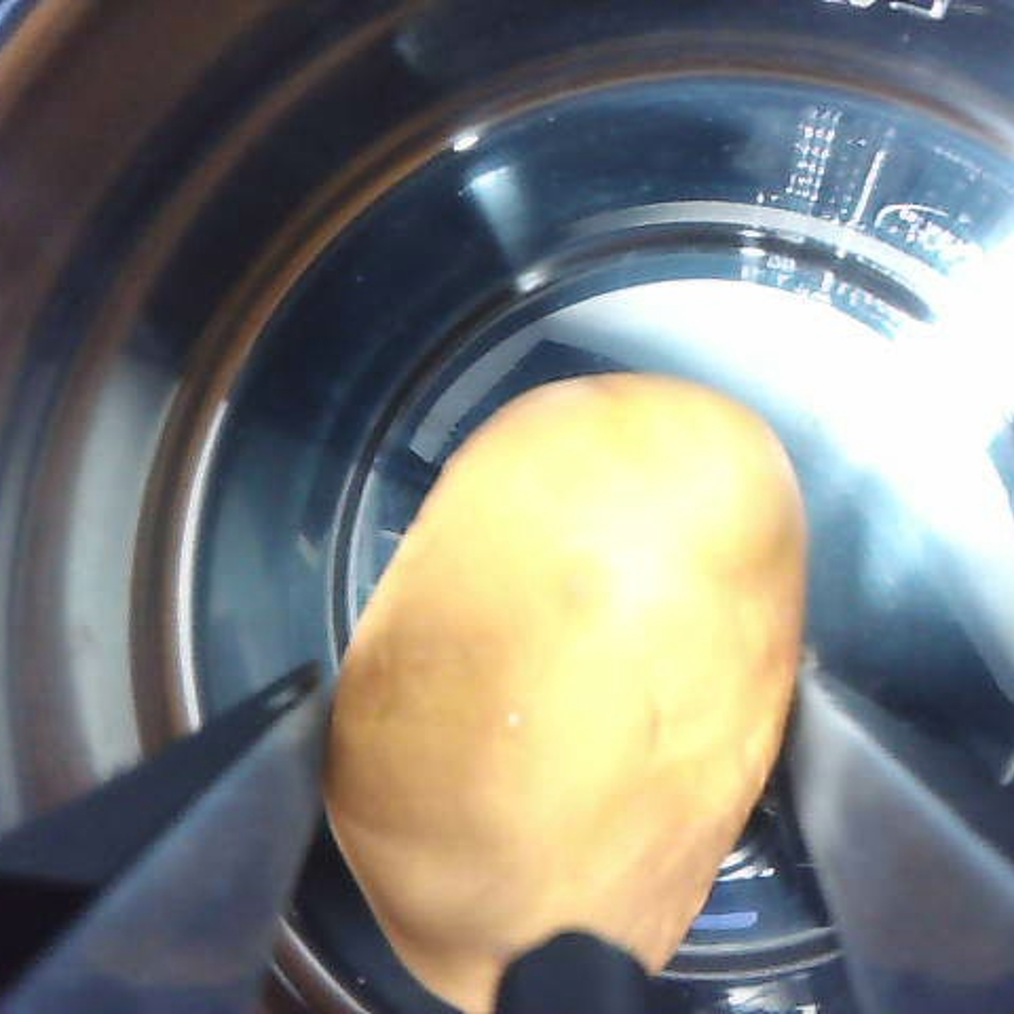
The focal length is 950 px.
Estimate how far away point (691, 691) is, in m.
0.11
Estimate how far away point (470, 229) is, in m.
0.18
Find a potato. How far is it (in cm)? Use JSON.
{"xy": [565, 691], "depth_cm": 11.1}
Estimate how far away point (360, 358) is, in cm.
18.5
